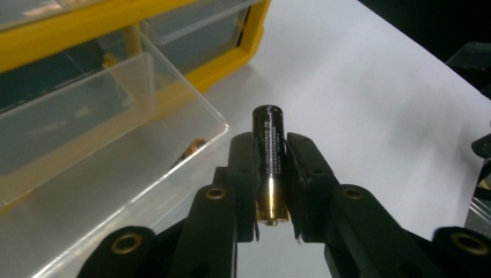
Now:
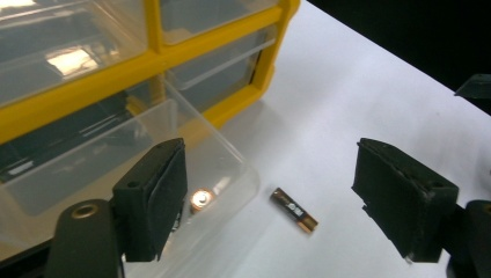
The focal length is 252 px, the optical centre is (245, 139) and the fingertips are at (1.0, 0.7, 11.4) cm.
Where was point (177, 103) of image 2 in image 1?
[154, 58]
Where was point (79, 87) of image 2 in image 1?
[43, 29]
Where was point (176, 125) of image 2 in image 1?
[155, 85]
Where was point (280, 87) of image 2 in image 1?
[270, 52]
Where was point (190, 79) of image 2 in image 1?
[169, 33]
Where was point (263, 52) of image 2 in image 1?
[251, 11]
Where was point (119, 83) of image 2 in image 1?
[88, 31]
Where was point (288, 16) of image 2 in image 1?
out of view
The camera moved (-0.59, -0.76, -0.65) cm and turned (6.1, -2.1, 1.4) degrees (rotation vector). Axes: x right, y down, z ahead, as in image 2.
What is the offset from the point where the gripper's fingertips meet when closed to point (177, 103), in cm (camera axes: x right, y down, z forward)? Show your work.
Match in image 1: (154, 58)
Lens distortion: small
With the camera's turn undone = (154, 58) rotated by (-6.1, 2.1, -1.4) degrees = (165, 90)
Disparity in y = 90 - 103 = -13 px
Pixels from centre = 90 - 139 = -49 px
Depth = (focal length × move down - pixels from centre × move ahead) / disparity = (252 × (-0.76) - (-49) × (-0.65)) / (-13) = (-191.52 - 31.85) / (-13) = -223.37 / (-13) = 17.2 cm
Right of the camera = (x - centre x) × depth / focal length = (177 - 245) × 17.2 / 252 = -4.6 cm
Down from the camera = (y - centre y) × depth / focal length = (103 - 139) × 17.2 / 252 = -2.5 cm
Offset = (right, down, depth) - fingertips = (-4.6, -2.5, 17.2) - (1.0, 0.7, 11.4) = (-5.6, -3.2, 5.8) cm
Would closing now pinch that exact spot? no
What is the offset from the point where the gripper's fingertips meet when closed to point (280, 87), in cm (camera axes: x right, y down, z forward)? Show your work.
Match in image 1: (270, 52)
Lens distortion: small
With the camera's turn undone = (270, 52) rotated by (-6.1, 2.1, -1.4) degrees = (277, 80)
Disparity in y = 80 - 87 = -7 px, too small to triangulate
Depth ≈ 33.7 cm
Right of the camera = (x - centre x) × depth / focal length = (280 - 245) × 33.7 / 252 = 4.7 cm
Down from the camera = (y - centre y) × depth / focal length = (87 - 139) × 33.7 / 252 = -7.0 cm
Offset = (right, down, depth) - fingertips = (4.7, -7.0, 33.7) - (1.0, 0.7, 11.4) = (3.7, -7.7, 22.3) cm
Would closing now pinch that exact spot? no
